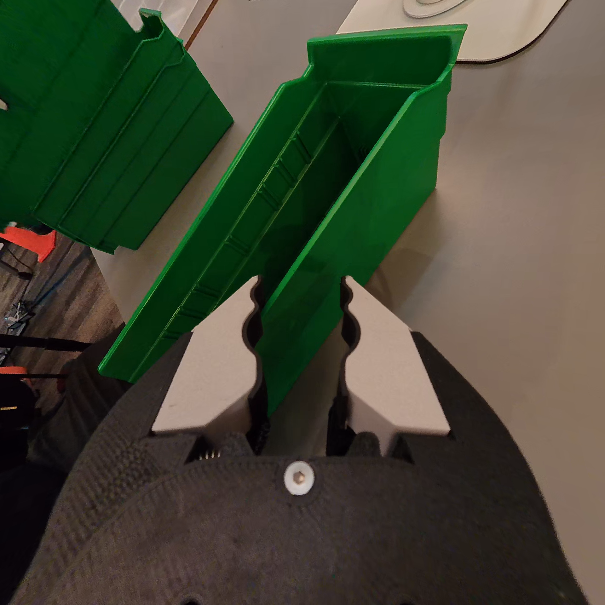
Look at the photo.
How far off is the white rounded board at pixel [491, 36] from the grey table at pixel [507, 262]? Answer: Roughly 20.5 cm.
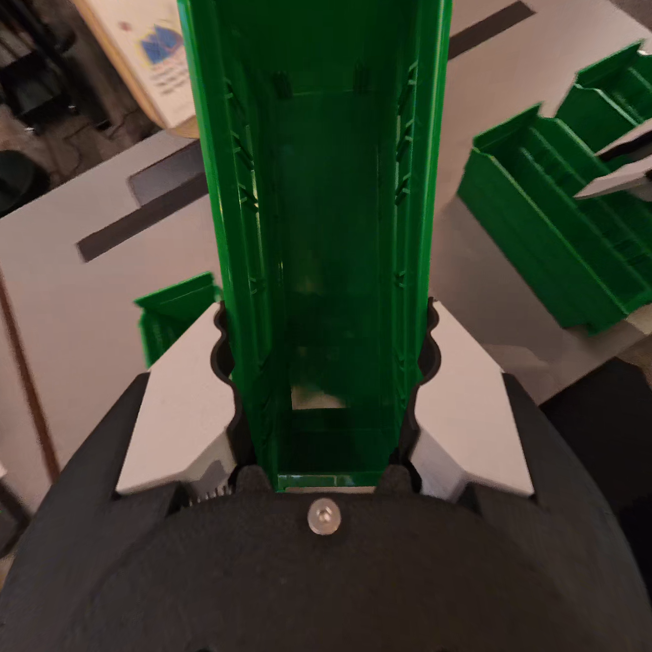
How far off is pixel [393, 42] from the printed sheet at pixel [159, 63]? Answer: Roughly 27.7 cm.
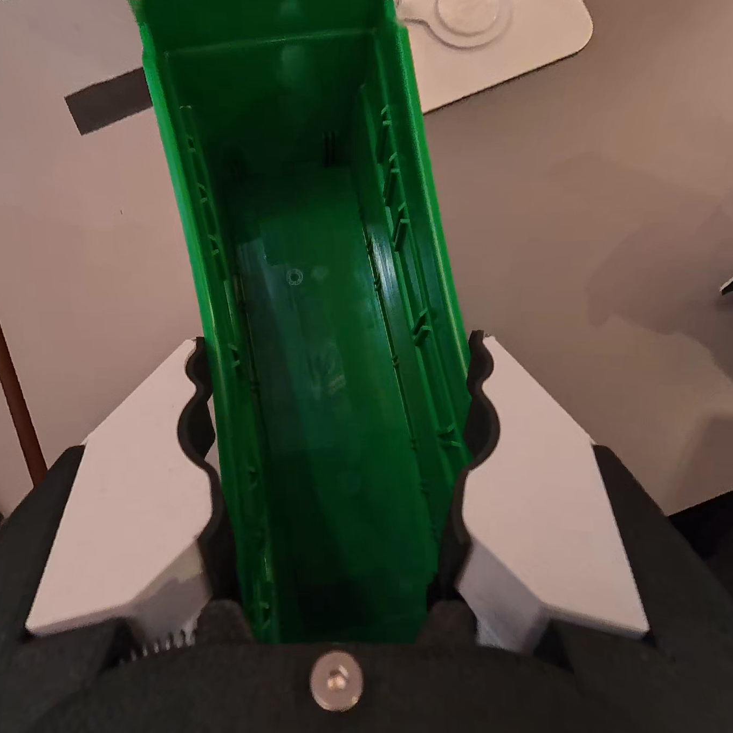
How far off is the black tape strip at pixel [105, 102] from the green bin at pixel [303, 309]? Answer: Roughly 40.2 cm.
